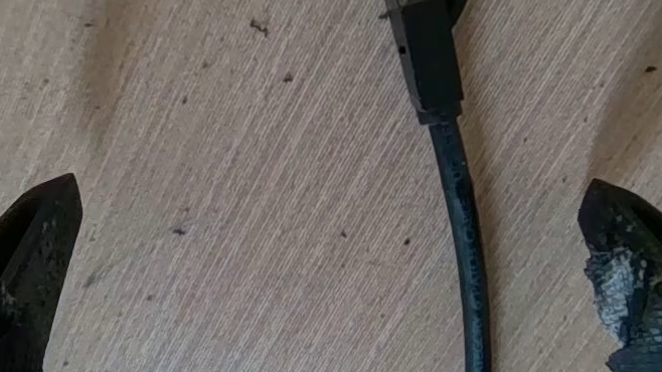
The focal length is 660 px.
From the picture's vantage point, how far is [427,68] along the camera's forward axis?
0.374 ft

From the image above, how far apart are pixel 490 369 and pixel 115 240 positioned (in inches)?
3.22

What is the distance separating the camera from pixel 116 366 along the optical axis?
13.8 cm

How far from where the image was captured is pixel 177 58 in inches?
4.79

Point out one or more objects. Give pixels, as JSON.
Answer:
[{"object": "ethernet cable", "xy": [467, 296]}]

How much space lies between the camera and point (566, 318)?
136mm

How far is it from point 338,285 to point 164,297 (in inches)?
1.43

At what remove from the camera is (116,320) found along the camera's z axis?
0.135m

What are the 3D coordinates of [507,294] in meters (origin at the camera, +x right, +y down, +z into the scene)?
(0.035, 0.022, 0.134)

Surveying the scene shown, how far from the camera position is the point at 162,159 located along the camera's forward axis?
4.97 inches

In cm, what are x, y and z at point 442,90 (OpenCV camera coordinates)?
(1.9, -1.6, 11.5)

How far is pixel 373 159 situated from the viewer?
127 millimetres

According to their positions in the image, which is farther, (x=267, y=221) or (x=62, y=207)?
(x=267, y=221)

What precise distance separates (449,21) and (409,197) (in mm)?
34

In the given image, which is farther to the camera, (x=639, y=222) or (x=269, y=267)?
(x=269, y=267)

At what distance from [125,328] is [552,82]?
0.098 meters

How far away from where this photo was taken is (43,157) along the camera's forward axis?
12.6cm

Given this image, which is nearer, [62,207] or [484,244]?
[62,207]
